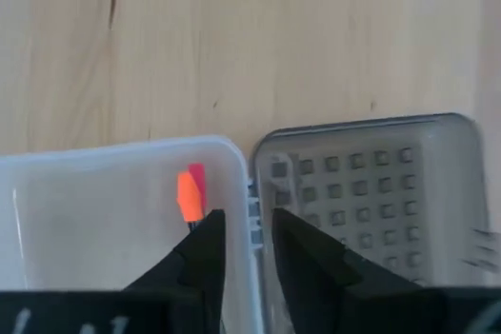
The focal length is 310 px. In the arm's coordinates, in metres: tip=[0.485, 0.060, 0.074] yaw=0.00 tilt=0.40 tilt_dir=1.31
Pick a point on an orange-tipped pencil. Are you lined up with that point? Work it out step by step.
Orange-tipped pencil: pixel (190, 194)
Going straight down, the gripper lands at: (225, 206)
Gap right in the picture ≈ -0.020 m
Gap up in the picture ≈ 0.006 m
Picture right, in the arm's axes = (cos(yaw), sin(yaw)) = (cos(0.00), sin(0.00)) = (1.000, 0.000)
Picture up, in the arm's axes = (-sin(yaw), cos(yaw)) = (0.000, 1.000)
Move = gap right × picture right + gap up × picture up = -0.020 × (1.000, 0.000) + 0.006 × (0.000, 1.000) = (-0.020, 0.006) m
Goal = tip + move = (0.485, 0.060) + (-0.020, 0.006) = (0.465, 0.066) m
Length of the move = √((-0.020)² + 0.006²) = 0.021 m
Lined up (within 0.02 m)? 0.021 ≥ 0.02, so no
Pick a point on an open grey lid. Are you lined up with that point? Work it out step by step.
Open grey lid: pixel (372, 201)
Going straight down, the gripper lands at: (225, 206)
Gap right in the picture ≈ 0.092 m
Gap up in the picture ≈ 0.002 m
Picture right, in the arm's axes = (cos(yaw), sin(yaw)) = (cos(0.00), sin(0.00)) = (1.000, 0.000)
Picture up, in the arm's axes = (-sin(yaw), cos(yaw)) = (0.000, 1.000)
Move = gap right × picture right + gap up × picture up = 0.092 × (1.000, 0.000) + 0.002 × (0.000, 1.000) = (0.092, 0.002) m
Goal = tip + move = (0.485, 0.060) + (0.092, 0.002) = (0.577, 0.062) m
Length of the move = √(0.092² + 0.002²) = 0.092 m
Lined up (within 0.02 m)? 0.092 ≥ 0.02, so no
